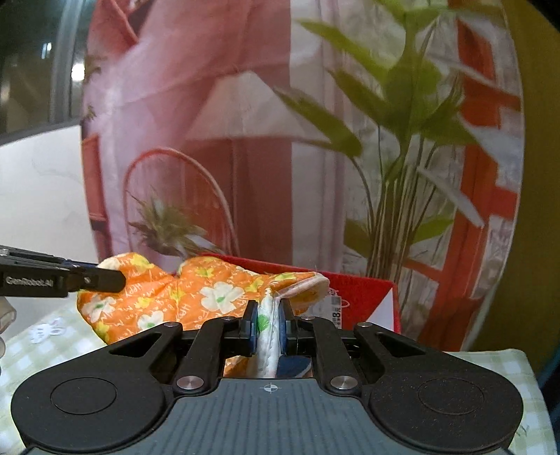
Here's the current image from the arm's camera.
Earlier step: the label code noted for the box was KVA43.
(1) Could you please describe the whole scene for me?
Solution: A black gripper reaches in from the bottom of the view towards orange floral fabric and a red box on a table with a pale checked covering. Another black gripper or tool comes in from the left. Behind them is a glossy backdrop with tall green leaves, a lamp and a chair with a curved red back.
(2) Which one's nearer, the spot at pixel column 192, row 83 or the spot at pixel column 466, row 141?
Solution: spot at pixel column 466, row 141
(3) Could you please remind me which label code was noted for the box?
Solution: The label code noted for the box was KVA43.
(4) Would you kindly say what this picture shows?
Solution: The picture shows a black gripper in front of an open red box with orange floral fabric bunched up over it, on a table.
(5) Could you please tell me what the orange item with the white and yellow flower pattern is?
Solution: It is a piece of floral fabric, crumpled and draped over the red box.
